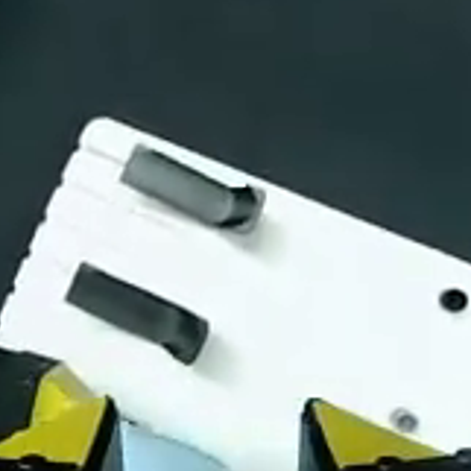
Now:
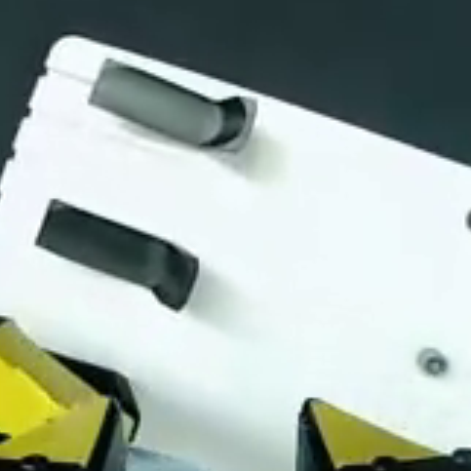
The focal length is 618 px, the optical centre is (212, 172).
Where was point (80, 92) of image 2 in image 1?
[111, 170]
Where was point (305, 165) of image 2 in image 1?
[303, 247]
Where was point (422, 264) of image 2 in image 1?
[398, 336]
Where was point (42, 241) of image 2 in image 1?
[70, 297]
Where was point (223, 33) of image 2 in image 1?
[237, 120]
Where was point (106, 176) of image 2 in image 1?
[131, 246]
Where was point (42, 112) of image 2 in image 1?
[74, 184]
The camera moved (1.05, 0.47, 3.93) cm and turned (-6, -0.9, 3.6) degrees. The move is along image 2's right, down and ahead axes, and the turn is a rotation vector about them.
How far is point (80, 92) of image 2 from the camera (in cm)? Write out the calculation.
Same point in image 1: (111, 170)
Lens distortion: small
Without the rotation = (111, 170) rotated by (6, 0.9, -3.6) degrees = (118, 111)
Shift in x = 118 − 80 = 38 px
Pixels from centre = 118 − 212 = -94 px
Depth = (focal length × move right − pixels from centre × move ahead) ÷ shift = (618 × 1.05 − (-94) × 3.93) ÷ 38 = (648.9 − (-369.42)) ÷ 38 = 1018.32 ÷ 38 = 26.8 cm
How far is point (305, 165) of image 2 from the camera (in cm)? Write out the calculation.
Same point in image 1: (303, 247)
Lens distortion: small
Without the rotation = (303, 247) rotated by (6, 0.9, -3.6) degrees = (315, 176)
Shift in y = 176 − 165 = 11 px
Pixels from centre = 176 − 172 = 4 px
Depth = (focal length × move down − pixels from centre × move ahead) ÷ shift = (618 × 0.47 − 4 × 3.93) ÷ 11 = (290.46 − 15.72) ÷ 11 = 274.74 ÷ 11 = 25.0 cm
